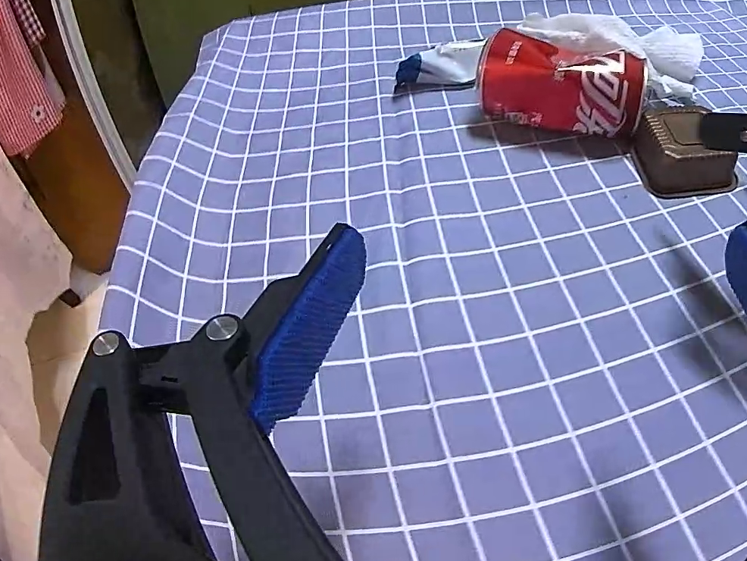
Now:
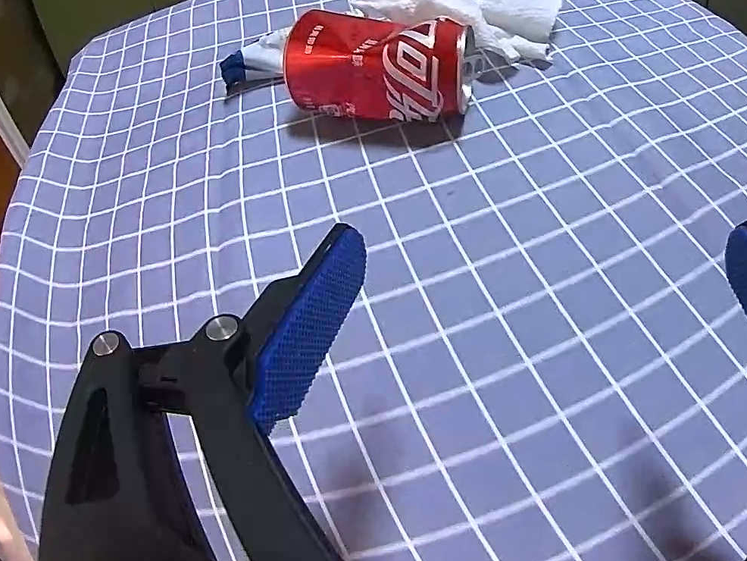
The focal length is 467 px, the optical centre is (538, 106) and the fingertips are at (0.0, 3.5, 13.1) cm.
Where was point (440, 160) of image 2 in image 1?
[613, 170]
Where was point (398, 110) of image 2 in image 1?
[583, 123]
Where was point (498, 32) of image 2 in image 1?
[652, 70]
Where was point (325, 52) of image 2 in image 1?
[526, 65]
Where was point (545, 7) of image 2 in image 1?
[691, 54]
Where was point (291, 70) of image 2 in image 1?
[487, 77]
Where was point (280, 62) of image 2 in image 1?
[457, 70]
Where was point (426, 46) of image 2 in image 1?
[618, 72]
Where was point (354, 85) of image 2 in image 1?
[547, 97]
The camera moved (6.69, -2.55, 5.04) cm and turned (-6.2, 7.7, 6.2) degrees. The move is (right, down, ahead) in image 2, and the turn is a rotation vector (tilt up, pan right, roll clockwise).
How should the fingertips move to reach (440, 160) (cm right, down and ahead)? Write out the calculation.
Match in image 1: (613, 170)
Lens distortion: small
Corrected for the turn = (613, 170) rotated by (6.2, -7.7, -6.2) degrees = (553, 114)
Disparity in x = 553 - 440 = 113 px
Pixels from centre = 553 - 538 = 15 px
Depth = (focal length · move right - pixels from centre · move ahead) / disparity = (467 · 6.69 - 15 · 5.04) / 113 = (3124.23 - 75.6) / 113 = 3048.63 / 113 = 27.0 cm
Right of the camera ≈ -5.8 cm
Down from the camera ≈ 3.2 cm
Offset = (right, down, depth) - fingertips = (-5.8, 3.2, 27.0) - (0.0, 3.5, 13.1) = (-5.8, -0.3, 13.9) cm
Would the fingertips close on that exact spot? no
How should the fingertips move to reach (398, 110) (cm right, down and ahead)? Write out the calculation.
Match in image 1: (583, 123)
Lens distortion: small
Corrected for the turn = (583, 123) rotated by (6.2, -7.7, -6.2) degrees = (519, 71)
Disparity in x = 519 - 398 = 121 px
Pixels from centre = 519 - 538 = -19 px
Depth = (focal length · move right - pixels from centre · move ahead) / disparity = (467 · 6.69 - (-19) · 5.04) / 121 = (3124.23 - (-95.76)) / 121 = 3219.99 / 121 = 26.6 cm
Right of the camera ≈ -8.3 cm
Down from the camera ≈ 0.2 cm
Offset = (right, down, depth) - fingertips = (-8.3, 0.2, 26.6) - (0.0, 3.5, 13.1) = (-8.3, -3.3, 13.5) cm
Would the fingertips close on that exact spot? no
